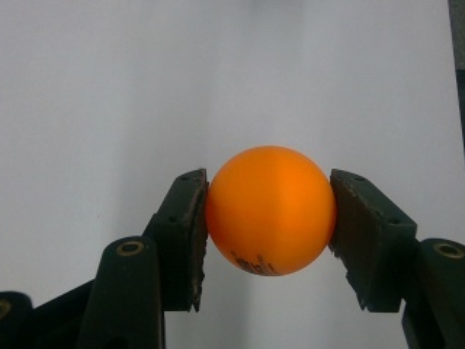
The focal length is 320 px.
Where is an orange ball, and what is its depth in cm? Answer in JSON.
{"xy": [269, 207], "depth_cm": 7.5}
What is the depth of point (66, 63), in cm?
27.9
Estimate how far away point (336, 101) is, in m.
0.24
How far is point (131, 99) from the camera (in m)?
0.26
